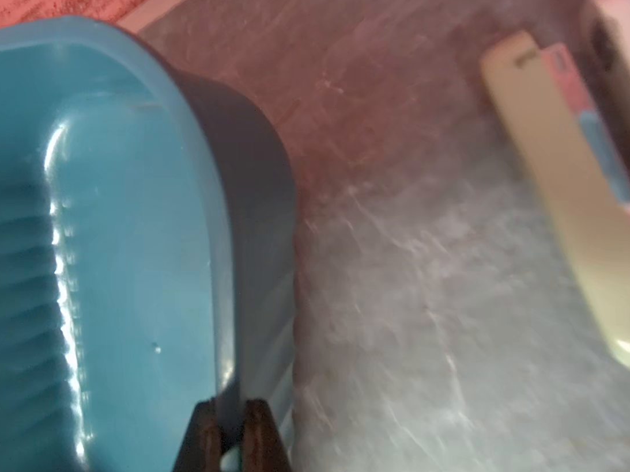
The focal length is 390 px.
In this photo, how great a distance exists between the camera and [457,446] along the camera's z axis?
0.585 ft

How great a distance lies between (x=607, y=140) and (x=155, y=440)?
20.9 centimetres

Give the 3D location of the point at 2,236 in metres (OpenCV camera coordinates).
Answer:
(-0.151, 0.001, 0.161)

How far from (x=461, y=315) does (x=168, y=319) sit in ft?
0.40

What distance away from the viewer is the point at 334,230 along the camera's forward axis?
7.76 inches

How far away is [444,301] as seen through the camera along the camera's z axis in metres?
0.18

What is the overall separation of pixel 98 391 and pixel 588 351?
0.21 m

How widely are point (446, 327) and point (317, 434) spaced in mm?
79

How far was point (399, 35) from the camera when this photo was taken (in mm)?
185

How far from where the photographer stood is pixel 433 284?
181mm

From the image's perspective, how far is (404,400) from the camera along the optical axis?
0.608 ft

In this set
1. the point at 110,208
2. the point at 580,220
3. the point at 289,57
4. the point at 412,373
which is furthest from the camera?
the point at 289,57

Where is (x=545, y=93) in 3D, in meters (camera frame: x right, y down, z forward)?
(0.071, -0.043, 0.140)

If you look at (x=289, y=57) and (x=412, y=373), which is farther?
(x=289, y=57)

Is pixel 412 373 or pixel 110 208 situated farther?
pixel 412 373

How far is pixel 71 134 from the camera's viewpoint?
0.524 ft

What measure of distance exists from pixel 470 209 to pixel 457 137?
29 millimetres

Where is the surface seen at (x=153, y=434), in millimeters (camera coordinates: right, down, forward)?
(-80, 91, 185)

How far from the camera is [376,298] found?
19.0cm

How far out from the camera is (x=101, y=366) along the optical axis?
191mm

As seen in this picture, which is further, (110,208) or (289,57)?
(289,57)

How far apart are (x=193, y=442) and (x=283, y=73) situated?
0.584ft

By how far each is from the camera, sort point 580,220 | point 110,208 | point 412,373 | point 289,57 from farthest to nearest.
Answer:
point 289,57 > point 412,373 > point 110,208 > point 580,220
